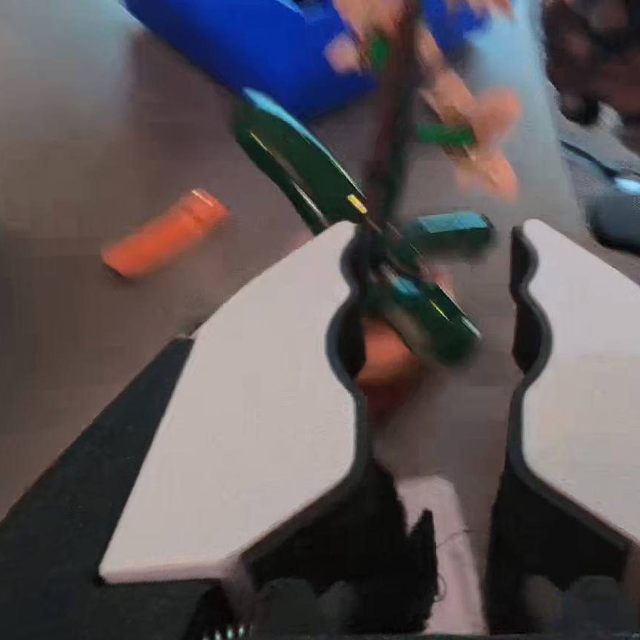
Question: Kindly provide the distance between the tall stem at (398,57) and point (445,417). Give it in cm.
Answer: 19.3 cm

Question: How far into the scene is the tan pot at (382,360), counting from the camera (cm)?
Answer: 26.4 cm

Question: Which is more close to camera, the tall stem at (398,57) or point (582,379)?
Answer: point (582,379)

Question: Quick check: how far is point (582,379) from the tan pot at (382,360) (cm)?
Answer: 18.4 cm

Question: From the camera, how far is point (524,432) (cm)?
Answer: 7.5 cm

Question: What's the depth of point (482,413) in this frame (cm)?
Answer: 32.6 cm

